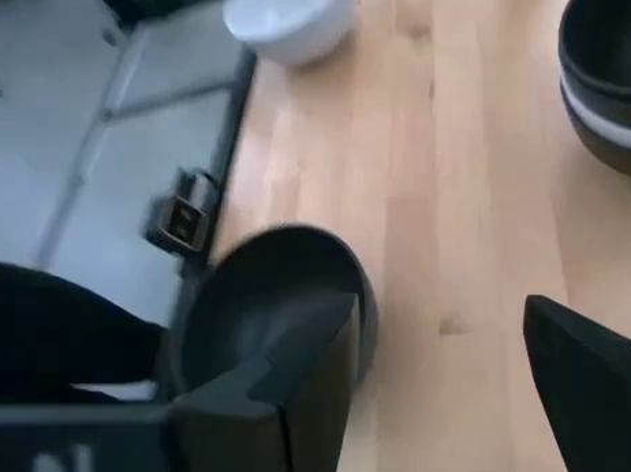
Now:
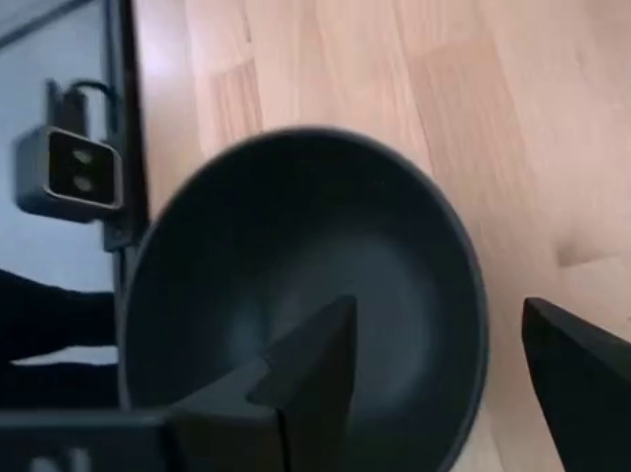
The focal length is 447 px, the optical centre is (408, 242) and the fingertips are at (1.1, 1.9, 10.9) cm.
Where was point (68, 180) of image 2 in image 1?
[176, 228]
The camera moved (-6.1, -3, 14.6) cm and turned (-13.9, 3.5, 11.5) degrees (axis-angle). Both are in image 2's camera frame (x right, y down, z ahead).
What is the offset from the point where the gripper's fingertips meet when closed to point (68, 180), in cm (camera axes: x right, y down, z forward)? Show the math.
Match in image 1: (176, 228)
Lens distortion: small
With the camera's turn undone = (176, 228) rotated by (13.9, -3.5, -11.5) degrees = (125, 168)
Disparity in x = 125 - 68 = 57 px
Pixels from centre = 125 - 408 = -283 px
Depth = (focal length * move right - pixels from centre * move ahead) / disparity = (447 * (-6.1) - (-283) * 14.6) / 57 = (-2726.7 - (-4131.8)) / 57 = 1405.1 / 57 = 24.7 cm
Right of the camera ≈ -19.1 cm
Down from the camera ≈ -3.4 cm
From the fingertips = (right, down, depth) - fingertips = (-19.1, -3.4, 24.7) - (1.1, 1.9, 10.9) = (-20.2, -5.3, 13.8) cm
Between the fingers? no
